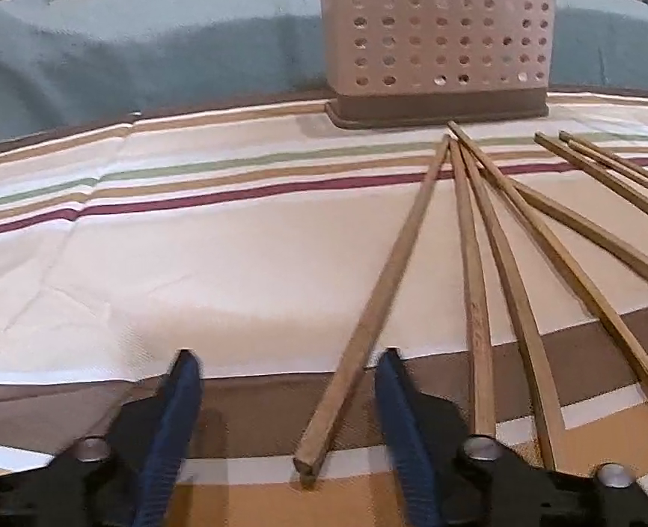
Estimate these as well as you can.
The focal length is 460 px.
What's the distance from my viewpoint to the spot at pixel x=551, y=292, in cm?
17.1 centimetres
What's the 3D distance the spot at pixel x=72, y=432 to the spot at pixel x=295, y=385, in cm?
7.5 centimetres
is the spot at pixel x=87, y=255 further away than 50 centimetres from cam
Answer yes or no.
No
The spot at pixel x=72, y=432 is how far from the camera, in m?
0.125 metres
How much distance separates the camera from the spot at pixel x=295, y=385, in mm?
143 millimetres
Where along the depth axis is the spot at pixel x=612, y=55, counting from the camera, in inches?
20.1 inches
